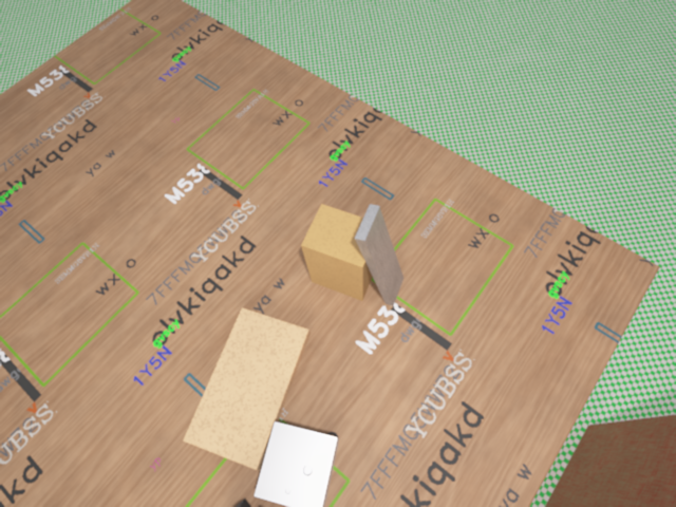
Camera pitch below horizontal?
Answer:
65°.
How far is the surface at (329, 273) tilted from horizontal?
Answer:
90°.
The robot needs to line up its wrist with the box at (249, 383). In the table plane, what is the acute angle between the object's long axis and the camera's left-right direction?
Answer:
71°.
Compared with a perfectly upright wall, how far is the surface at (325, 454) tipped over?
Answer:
90°.
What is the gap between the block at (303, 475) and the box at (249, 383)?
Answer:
5 mm.
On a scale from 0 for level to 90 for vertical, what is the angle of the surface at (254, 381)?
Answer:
0°.
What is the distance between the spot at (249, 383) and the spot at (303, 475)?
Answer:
129 mm.
